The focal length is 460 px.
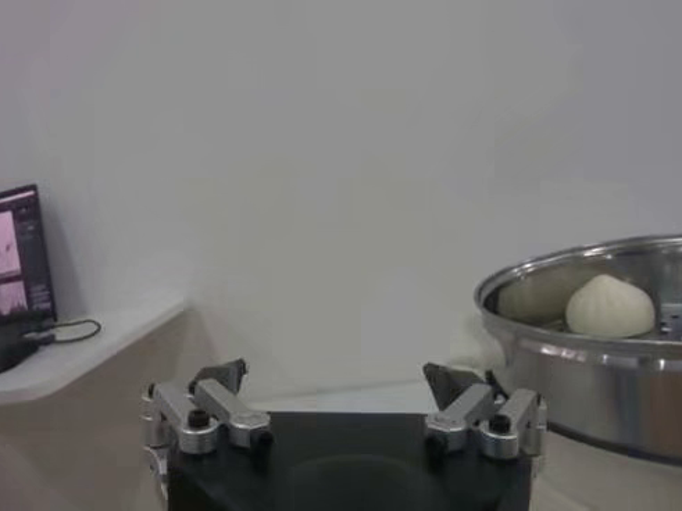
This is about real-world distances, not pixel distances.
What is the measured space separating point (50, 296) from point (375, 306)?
1.918 ft

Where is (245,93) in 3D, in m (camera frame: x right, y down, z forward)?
(-0.161, -0.270, 0.755)

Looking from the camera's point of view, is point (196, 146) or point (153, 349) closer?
point (196, 146)

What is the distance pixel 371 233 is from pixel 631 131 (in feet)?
1.290

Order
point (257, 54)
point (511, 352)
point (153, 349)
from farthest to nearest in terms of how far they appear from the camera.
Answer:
point (153, 349), point (257, 54), point (511, 352)

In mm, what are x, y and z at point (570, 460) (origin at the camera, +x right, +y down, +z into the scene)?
(151, 135, 307)

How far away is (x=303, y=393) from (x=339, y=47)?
0.579m

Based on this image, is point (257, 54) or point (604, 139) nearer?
point (604, 139)

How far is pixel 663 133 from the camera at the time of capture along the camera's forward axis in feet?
2.109

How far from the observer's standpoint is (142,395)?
86.2 cm

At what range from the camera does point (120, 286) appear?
844mm

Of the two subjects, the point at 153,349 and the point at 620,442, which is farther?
the point at 153,349

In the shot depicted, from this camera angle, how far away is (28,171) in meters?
0.849

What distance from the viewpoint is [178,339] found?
2.737 ft

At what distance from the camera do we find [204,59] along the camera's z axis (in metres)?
0.761

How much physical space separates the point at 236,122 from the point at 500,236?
467 millimetres

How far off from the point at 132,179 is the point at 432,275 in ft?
1.828

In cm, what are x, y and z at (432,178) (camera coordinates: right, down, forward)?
(14.1, -12.0, 71.9)

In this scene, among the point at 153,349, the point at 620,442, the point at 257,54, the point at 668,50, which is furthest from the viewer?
the point at 153,349

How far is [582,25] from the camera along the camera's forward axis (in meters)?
0.650

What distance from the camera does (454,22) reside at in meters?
0.682

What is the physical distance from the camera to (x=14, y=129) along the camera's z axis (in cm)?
84.3

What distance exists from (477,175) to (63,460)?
0.983m
